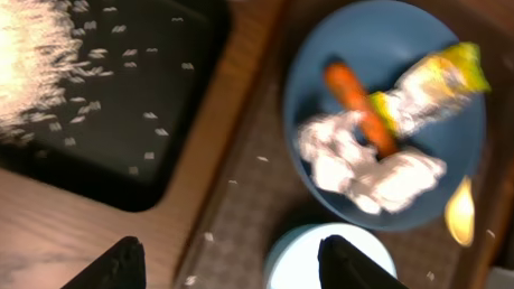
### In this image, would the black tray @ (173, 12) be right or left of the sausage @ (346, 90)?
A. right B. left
B

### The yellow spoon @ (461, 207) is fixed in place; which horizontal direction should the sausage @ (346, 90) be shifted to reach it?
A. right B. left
A

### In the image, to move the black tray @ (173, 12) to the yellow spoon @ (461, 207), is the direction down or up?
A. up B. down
B

